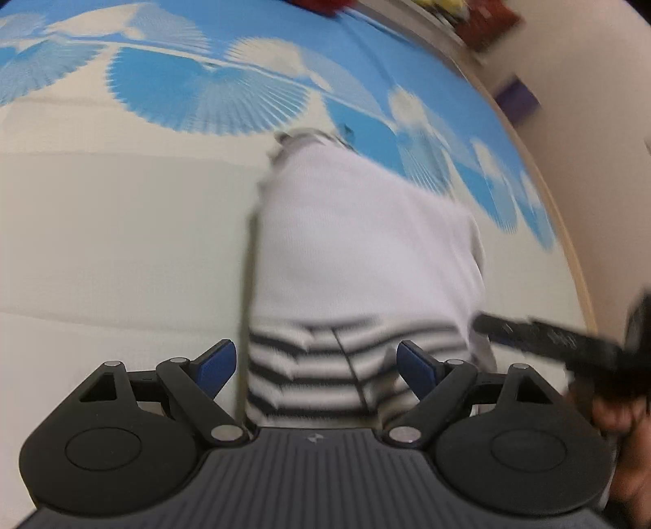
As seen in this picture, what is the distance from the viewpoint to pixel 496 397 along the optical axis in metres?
0.08

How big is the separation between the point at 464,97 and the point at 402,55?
297 mm

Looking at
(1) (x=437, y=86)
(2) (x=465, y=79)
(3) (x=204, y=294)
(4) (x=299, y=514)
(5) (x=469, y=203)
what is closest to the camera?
(4) (x=299, y=514)

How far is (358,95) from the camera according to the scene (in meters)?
0.43

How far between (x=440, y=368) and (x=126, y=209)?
0.21m

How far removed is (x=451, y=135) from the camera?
56.5 cm

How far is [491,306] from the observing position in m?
0.38

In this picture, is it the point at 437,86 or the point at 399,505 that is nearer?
the point at 399,505

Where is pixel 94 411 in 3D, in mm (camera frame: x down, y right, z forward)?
(35, -58, 55)

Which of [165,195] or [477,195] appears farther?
[477,195]

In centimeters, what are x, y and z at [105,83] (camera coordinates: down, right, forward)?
(-19.5, -21.9, 20.4)

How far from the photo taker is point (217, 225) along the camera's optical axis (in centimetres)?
21.5

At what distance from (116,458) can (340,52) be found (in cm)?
65.4

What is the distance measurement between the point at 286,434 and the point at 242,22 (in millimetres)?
571

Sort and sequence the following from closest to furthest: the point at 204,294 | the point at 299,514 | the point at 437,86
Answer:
1. the point at 299,514
2. the point at 204,294
3. the point at 437,86

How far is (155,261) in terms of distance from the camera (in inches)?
7.07

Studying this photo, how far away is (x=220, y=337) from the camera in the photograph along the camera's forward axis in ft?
0.60

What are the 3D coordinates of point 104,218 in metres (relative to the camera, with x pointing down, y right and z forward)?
(-0.039, -0.150, 0.170)

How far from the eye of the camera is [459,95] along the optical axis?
80.6cm

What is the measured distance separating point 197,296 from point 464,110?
3.006 ft

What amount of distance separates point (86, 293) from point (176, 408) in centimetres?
13.4

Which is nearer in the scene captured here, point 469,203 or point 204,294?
point 204,294

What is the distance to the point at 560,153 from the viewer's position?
1022mm
